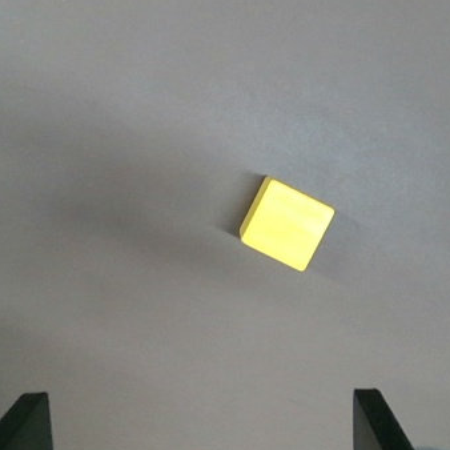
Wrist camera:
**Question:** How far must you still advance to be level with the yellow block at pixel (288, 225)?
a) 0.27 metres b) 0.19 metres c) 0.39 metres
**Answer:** b

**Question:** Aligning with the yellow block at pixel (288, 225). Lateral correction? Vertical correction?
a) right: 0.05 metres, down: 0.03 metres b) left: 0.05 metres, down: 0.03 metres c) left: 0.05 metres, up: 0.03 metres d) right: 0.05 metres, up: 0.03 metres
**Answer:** d

